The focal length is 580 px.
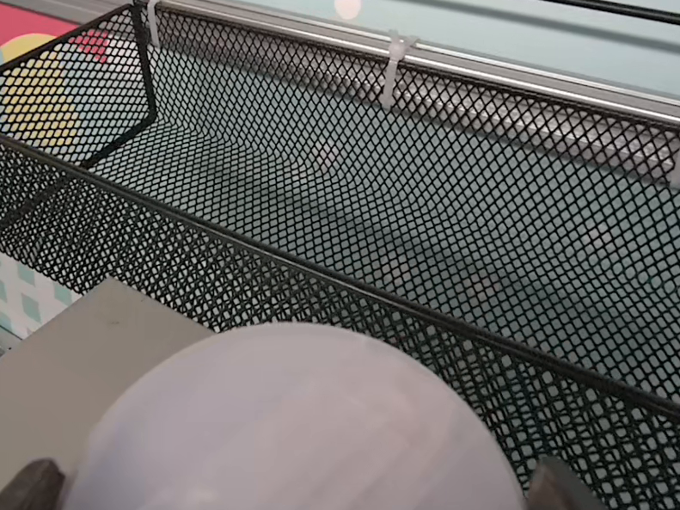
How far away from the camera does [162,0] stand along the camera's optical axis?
345 mm

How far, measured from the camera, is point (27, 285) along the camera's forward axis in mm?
657

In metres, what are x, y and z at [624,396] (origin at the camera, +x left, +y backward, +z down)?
(-0.073, -0.162, 0.033)

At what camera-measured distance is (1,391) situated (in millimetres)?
207

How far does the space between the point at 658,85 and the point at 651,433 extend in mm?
188

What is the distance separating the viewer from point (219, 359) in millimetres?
112

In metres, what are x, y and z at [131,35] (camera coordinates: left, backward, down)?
(0.138, -0.357, -0.136)

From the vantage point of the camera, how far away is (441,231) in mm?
363

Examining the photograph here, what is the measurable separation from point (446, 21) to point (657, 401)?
0.734ft

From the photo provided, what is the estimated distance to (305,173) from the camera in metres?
0.395

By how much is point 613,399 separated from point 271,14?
272mm

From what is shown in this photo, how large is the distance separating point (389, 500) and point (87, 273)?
0.220 meters

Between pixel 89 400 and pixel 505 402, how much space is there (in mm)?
142

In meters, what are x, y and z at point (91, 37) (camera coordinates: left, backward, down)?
(0.150, -0.325, -0.123)

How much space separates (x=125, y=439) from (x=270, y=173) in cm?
32.5

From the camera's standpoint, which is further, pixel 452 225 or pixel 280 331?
pixel 452 225

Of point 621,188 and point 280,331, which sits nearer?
point 280,331

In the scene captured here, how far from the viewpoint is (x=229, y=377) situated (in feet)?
0.357

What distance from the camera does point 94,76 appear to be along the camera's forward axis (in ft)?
1.120

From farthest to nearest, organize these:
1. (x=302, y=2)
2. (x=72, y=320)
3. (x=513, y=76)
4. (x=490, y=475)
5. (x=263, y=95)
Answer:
1. (x=263, y=95)
2. (x=302, y=2)
3. (x=513, y=76)
4. (x=72, y=320)
5. (x=490, y=475)

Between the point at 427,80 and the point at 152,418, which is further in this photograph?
the point at 427,80

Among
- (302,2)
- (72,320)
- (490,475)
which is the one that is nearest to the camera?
(490,475)

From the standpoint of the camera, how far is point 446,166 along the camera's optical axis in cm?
33.2
